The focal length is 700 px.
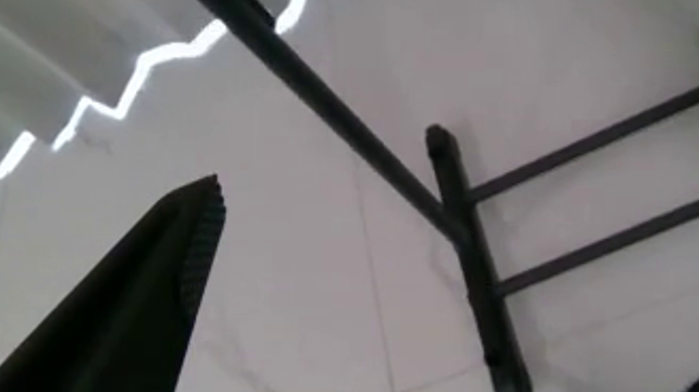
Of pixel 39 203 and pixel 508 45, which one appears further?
pixel 39 203

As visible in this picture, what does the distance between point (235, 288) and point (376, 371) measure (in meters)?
0.29

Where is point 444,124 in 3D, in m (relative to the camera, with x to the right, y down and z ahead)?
(0.142, -0.104, 1.012)

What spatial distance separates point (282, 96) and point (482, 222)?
470 mm

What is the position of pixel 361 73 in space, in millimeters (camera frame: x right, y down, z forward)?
(23, -199, 1147)

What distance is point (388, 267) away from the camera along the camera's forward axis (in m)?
0.95

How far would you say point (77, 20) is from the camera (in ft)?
4.34

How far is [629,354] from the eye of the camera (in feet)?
2.40

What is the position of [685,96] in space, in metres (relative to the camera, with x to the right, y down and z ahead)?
(0.422, -0.125, 0.831)

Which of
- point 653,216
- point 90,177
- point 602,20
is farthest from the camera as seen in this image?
point 90,177

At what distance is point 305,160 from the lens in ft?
3.68

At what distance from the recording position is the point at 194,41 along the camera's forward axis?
1.40 m

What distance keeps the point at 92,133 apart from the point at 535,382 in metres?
1.04

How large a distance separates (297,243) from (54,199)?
0.61 m

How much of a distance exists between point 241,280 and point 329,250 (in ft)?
0.50

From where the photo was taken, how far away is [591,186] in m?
0.84

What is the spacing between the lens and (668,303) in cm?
73.3

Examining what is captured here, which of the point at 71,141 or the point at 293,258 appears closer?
the point at 293,258

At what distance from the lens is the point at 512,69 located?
0.99 m

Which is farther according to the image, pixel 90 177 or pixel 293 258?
pixel 90 177

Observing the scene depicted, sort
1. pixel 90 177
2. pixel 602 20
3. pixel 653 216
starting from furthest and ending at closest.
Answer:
pixel 90 177 → pixel 602 20 → pixel 653 216

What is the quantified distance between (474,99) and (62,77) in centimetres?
81.5

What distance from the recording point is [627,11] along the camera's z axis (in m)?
0.94
